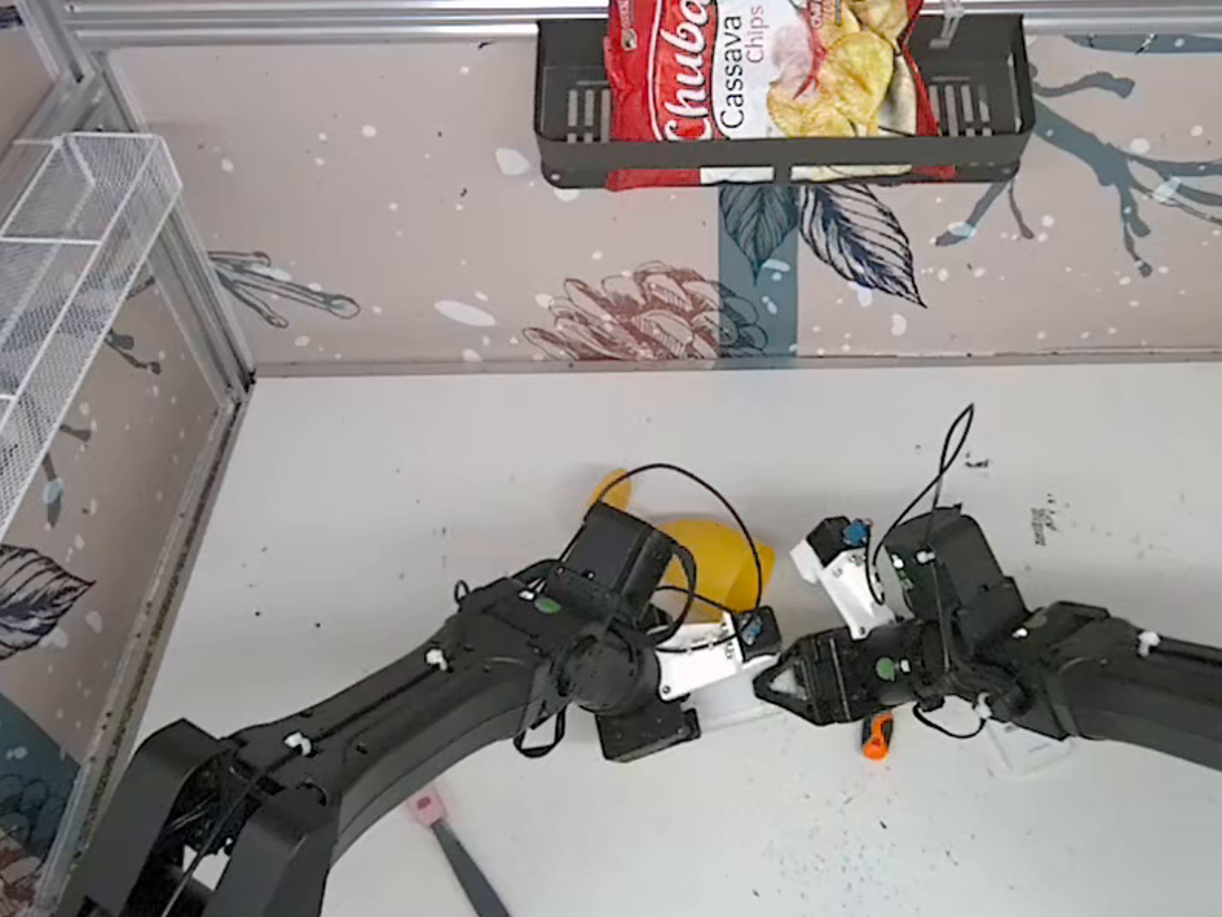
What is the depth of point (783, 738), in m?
0.950
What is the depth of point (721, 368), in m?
1.262
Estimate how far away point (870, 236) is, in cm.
117.3
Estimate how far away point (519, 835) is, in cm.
89.9
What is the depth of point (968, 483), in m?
1.134
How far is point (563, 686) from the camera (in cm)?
64.7
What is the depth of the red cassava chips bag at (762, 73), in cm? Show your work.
Actual size ≈ 24.8 cm
Edges: (605, 73), (918, 73)
Size in the image = 918 - 605 = 313 px
Focal length ≈ 1120 px
Depth = focal length * actual size / size in the image = 1120 * 24.8 / 313 = 88.7 cm
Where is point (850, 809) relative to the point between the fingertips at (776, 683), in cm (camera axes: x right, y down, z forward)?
6.1, 10.6, 1.6
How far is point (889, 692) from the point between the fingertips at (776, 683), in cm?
12.4
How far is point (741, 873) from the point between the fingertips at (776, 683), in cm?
15.0
